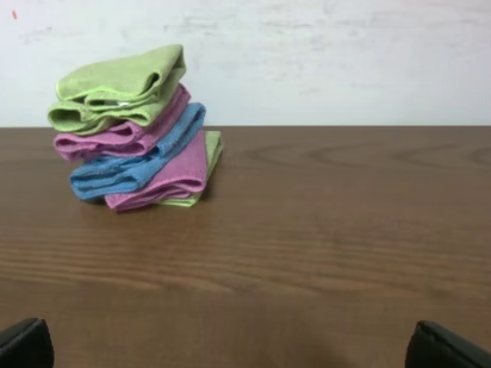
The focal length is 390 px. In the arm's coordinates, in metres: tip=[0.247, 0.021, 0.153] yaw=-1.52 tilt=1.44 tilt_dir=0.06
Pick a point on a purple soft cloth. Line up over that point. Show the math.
Purple soft cloth: pixel (125, 141)
Going straight down, the gripper lands: below the picture
Error right in the picture ≈ -0.102 m
Error up in the picture ≈ 0.295 m
Picture right, in the arm's axes = (cos(yaw), sin(yaw)) = (cos(-1.52), sin(-1.52)) = (0.051, -0.999)
Picture up, in the arm's axes = (-sin(yaw), cos(yaw)) = (0.999, 0.051)
Move = error right · picture right + error up · picture up = -0.102 · (0.051, -0.999) + 0.295 · (0.999, 0.051) = (0.290, 0.117) m
Target = tip + move = (0.247, 0.021) + (0.290, 0.117) = (0.537, 0.138) m
Distance to move = √(0.290² + 0.117²) = 0.313 m
Already lined up (within 0.02 m)? 0.313 ≥ 0.02, so no
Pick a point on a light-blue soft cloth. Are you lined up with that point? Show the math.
Light-blue soft cloth: pixel (110, 174)
Going straight down, the gripper lands: below the picture
Error right in the picture ≈ -0.125 m
Error up in the picture ≈ 0.297 m
Picture right, in the arm's axes = (cos(yaw), sin(yaw)) = (cos(-1.52), sin(-1.52)) = (0.051, -0.999)
Picture up, in the arm's axes = (-sin(yaw), cos(yaw)) = (0.999, 0.051)
Move = error right · picture right + error up · picture up = -0.125 · (0.051, -0.999) + 0.297 · (0.999, 0.051) = (0.290, 0.140) m
Target = tip + move = (0.247, 0.021) + (0.290, 0.140) = (0.537, 0.161) m
Distance to move = √(0.290² + 0.140²) = 0.322 m
Lined up (within 0.02 m)? 0.322 ≥ 0.02, so no
